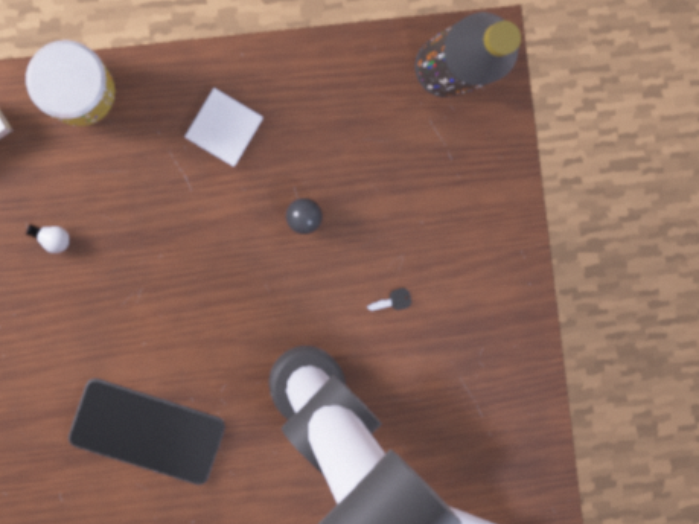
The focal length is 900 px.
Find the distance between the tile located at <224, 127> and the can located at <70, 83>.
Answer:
184 millimetres
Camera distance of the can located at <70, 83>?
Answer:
822 millimetres
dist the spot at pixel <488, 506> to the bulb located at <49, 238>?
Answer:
564 millimetres
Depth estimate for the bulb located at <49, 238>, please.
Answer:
910 millimetres
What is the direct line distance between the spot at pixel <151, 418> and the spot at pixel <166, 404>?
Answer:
22 millimetres
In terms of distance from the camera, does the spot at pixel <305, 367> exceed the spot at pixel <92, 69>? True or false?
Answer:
true
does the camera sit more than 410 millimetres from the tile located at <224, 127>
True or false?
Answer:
true
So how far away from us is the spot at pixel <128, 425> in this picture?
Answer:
958 millimetres
